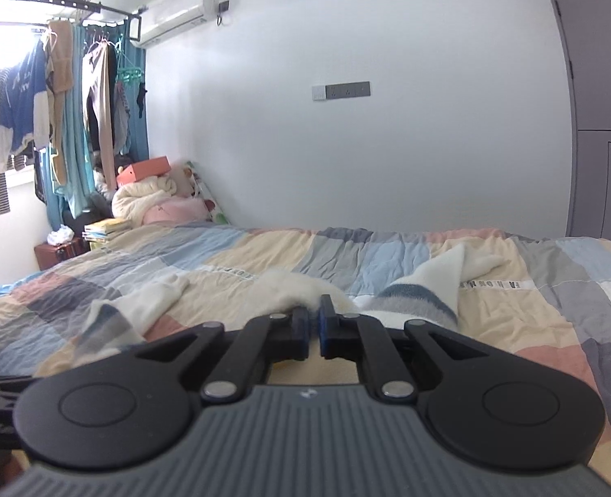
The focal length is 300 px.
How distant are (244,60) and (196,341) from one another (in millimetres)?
2083

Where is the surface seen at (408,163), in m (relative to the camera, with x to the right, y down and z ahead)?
(0.579, -0.474, 1.586)

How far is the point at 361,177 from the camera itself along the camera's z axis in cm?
171.0

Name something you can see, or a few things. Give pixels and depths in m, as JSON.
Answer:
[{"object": "air conditioner", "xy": [175, 14], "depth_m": 1.523}, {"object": "bed", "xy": [387, 258], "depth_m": 0.682}]

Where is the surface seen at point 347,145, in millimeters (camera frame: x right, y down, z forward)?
(243, -592, 1678)

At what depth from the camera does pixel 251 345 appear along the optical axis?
0.258ft

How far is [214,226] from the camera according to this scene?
103.2 centimetres

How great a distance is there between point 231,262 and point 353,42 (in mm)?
1478

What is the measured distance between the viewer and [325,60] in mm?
1538

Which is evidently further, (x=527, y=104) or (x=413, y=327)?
(x=527, y=104)

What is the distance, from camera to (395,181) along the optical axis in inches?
64.97

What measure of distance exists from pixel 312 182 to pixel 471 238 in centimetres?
124.8

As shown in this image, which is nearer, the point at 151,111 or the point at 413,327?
the point at 413,327

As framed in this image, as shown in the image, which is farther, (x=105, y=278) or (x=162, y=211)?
(x=162, y=211)

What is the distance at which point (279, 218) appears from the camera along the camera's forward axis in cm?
199.1

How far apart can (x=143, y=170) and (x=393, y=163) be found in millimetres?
1670

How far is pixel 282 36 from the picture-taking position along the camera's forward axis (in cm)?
156.1

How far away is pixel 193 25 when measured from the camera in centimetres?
168.0
